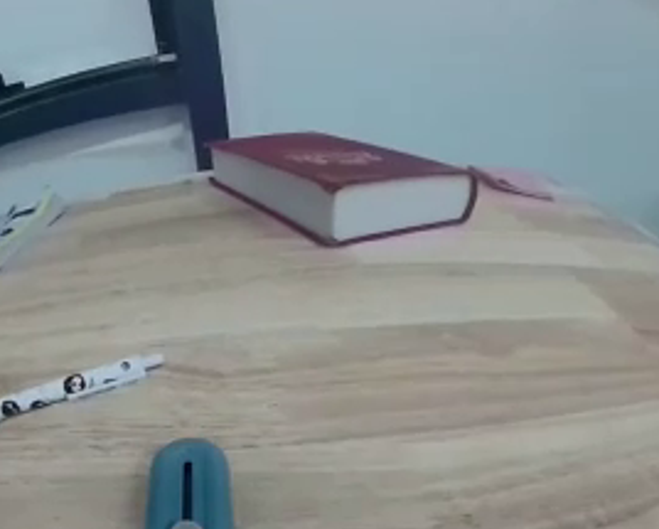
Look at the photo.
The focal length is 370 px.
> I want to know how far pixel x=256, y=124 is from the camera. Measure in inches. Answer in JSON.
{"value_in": 34.5}
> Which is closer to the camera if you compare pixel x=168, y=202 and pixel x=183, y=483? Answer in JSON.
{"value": "pixel x=183, y=483"}
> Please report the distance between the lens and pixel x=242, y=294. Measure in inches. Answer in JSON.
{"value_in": 9.7}
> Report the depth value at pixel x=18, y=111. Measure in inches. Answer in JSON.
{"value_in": 26.8}
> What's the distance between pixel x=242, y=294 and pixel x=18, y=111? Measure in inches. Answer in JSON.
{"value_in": 33.5}
